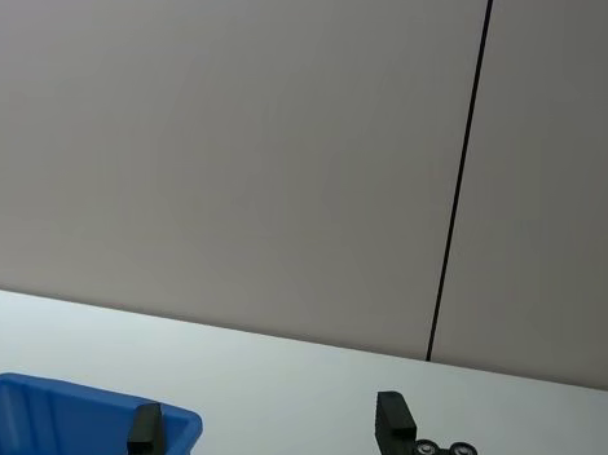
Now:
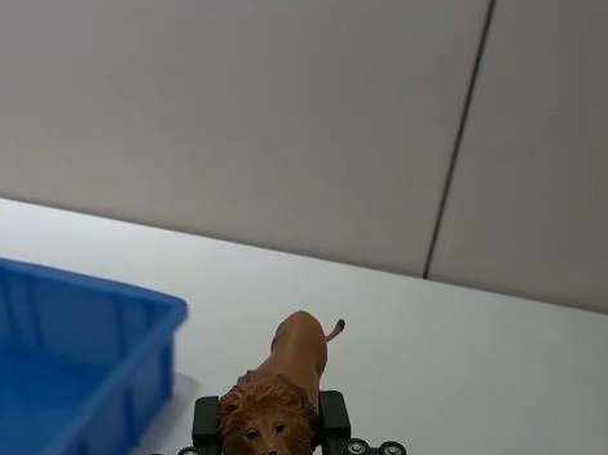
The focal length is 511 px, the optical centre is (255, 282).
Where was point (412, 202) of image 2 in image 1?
[409, 289]
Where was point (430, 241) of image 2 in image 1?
[429, 324]
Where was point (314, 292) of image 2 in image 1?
[321, 382]
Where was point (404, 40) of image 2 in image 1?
[391, 145]
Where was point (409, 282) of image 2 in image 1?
[413, 365]
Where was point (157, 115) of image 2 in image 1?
[164, 216]
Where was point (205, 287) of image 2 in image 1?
[215, 382]
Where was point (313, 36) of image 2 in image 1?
[307, 144]
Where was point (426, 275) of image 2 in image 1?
[429, 358]
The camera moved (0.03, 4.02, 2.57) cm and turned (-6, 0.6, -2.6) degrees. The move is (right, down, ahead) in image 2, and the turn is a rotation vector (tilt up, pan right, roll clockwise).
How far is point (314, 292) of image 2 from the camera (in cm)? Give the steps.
Match in image 1: (321, 382)
Lens distortion: small
With the camera's turn undone = (321, 382) rotated by (6, -0.6, 2.6) degrees = (311, 330)
Disparity in y = 330 - 292 = 38 px
Pixels from centre = 330 - 282 = 48 px
Depth = (focal length * move down - pixels from centre * move ahead) / disparity = (511 * 4.02 - 48 * 2.57) / 38 = (2054.22 - 123.36) / 38 = 1930.86 / 38 = 50.8 cm
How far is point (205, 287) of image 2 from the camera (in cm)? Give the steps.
Match in image 1: (215, 382)
Lens distortion: small
With the camera's turn undone = (215, 382) rotated by (6, -0.6, 2.6) degrees = (207, 325)
Disparity in y = 325 - 287 = 38 px
Pixels from centre = 325 - 282 = 43 px
Depth = (focal length * move down - pixels from centre * move ahead) / disparity = (511 * 4.02 - 43 * 2.57) / 38 = (2054.22 - 110.51) / 38 = 1943.71 / 38 = 51.2 cm
